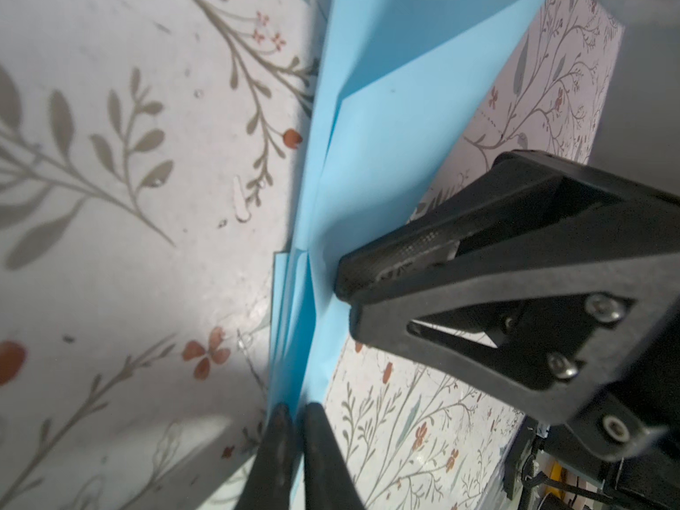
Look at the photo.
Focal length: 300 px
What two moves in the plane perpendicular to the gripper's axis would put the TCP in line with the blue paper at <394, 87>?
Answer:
Go 3.1 cm to the right and 8.9 cm up.
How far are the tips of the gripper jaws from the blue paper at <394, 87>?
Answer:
My estimate: 10.3 cm.
